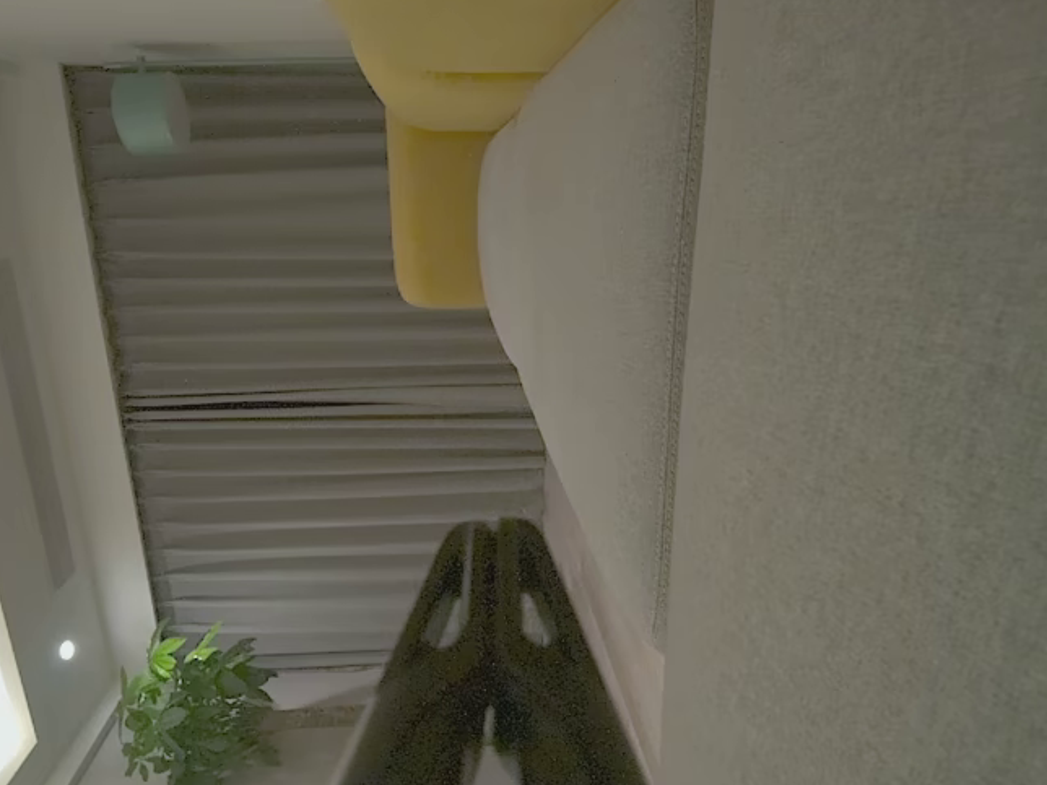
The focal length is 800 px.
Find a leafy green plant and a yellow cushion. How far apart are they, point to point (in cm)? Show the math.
Leafy green plant: pixel (192, 712), depth ≈ 335.7 cm
Yellow cushion: pixel (438, 160), depth ≈ 262.1 cm
Offset across the image ≈ 228.7 cm
Depth offset = 335.7 − 262.1 = 73.6 cm
Straight-line distance = √(offset across the image² + depth offset²) = √(228.7² + 73.6²) = 240.3 cm
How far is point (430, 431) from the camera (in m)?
3.90
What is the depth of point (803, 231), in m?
0.25
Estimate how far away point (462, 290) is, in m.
2.79
